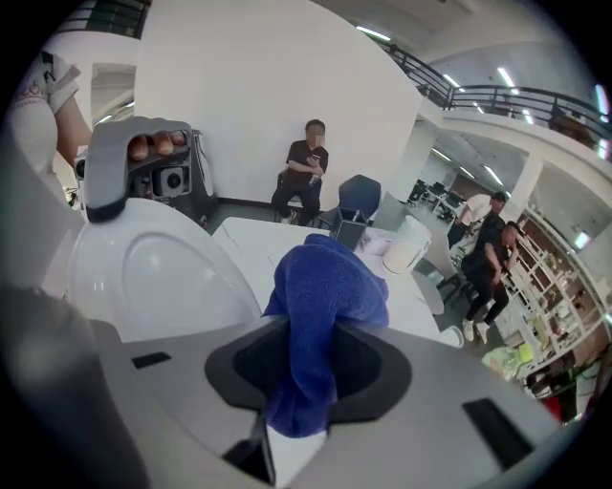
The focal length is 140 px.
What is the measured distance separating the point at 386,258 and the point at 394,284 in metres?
0.09

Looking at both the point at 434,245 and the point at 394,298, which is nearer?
the point at 394,298

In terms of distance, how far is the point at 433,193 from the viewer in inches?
187.05

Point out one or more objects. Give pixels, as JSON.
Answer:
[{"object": "bunched blue cloth", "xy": [323, 292]}, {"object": "plate", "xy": [154, 278]}]

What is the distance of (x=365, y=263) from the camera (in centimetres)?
45.4

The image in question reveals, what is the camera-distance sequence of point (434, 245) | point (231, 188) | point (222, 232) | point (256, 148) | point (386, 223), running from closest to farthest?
1. point (222, 232)
2. point (434, 245)
3. point (256, 148)
4. point (231, 188)
5. point (386, 223)

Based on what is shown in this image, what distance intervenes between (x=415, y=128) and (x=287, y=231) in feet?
16.89

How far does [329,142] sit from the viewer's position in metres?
1.45

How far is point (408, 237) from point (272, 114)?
68.54 inches

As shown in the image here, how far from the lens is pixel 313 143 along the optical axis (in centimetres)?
131.7

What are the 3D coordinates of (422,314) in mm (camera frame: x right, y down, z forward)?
(324, 202, 328)

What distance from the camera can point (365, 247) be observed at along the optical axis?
0.48 meters

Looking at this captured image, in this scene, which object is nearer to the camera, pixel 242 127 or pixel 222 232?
pixel 222 232

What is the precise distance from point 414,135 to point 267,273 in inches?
208.81

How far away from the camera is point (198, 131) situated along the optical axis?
1.12 meters

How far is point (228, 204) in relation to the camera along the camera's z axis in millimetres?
1900

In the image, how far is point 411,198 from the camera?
453.5 centimetres

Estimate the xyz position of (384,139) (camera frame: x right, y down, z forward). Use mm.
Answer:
(926, -1285, 1418)
